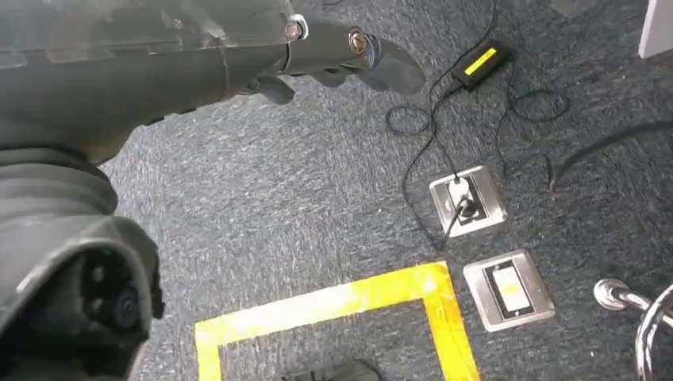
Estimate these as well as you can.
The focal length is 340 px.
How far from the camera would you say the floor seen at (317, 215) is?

Approximately 0.742 meters

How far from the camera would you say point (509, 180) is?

Approximately 0.623 meters

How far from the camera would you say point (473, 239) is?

Approximately 0.619 meters

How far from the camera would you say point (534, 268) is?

Approximately 0.573 meters

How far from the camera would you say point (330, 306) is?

Approximately 0.682 meters

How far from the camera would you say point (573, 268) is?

Approximately 0.554 meters

